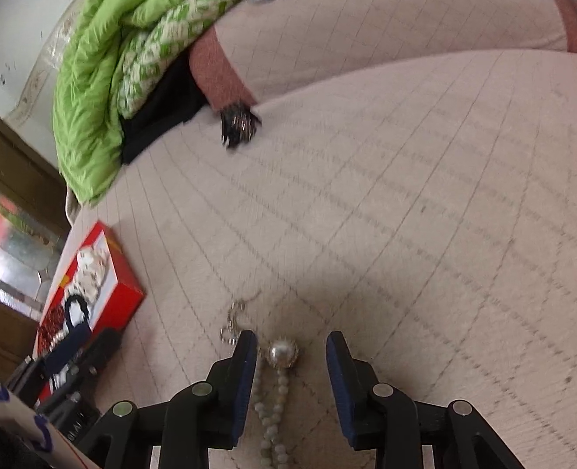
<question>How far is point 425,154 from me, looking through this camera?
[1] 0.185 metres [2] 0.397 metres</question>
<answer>[1] 0.185 metres</answer>
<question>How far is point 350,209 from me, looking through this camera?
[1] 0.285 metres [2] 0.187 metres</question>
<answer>[2] 0.187 metres</answer>
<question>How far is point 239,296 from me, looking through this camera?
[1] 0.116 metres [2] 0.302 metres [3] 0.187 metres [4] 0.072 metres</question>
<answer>[3] 0.187 metres</answer>
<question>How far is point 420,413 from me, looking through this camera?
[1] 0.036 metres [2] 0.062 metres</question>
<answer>[2] 0.062 metres</answer>
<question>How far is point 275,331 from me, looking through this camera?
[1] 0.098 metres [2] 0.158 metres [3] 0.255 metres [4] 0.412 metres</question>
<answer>[2] 0.158 metres</answer>
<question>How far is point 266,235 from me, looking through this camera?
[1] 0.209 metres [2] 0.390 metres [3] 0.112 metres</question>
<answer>[1] 0.209 metres</answer>
